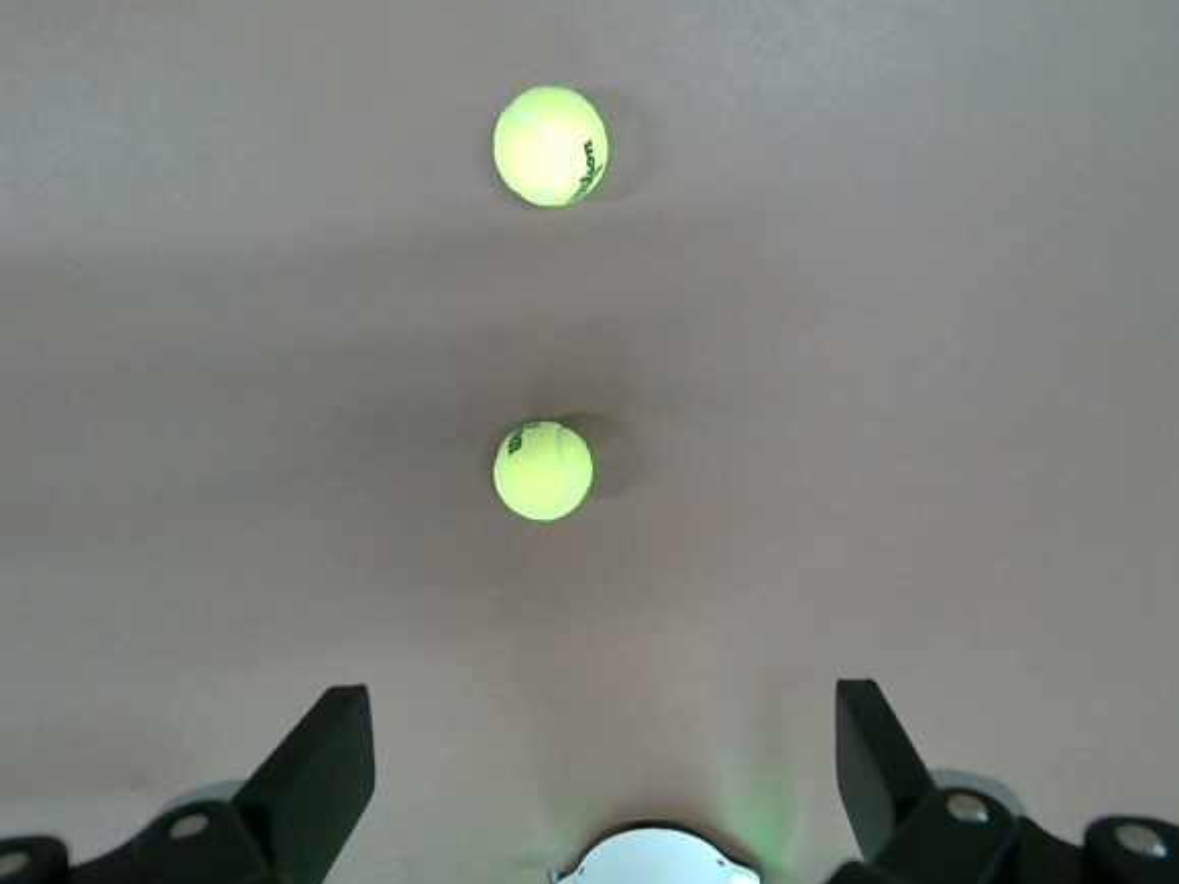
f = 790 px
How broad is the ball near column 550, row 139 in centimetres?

6.5 centimetres

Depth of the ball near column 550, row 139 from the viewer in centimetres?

44.4 centimetres

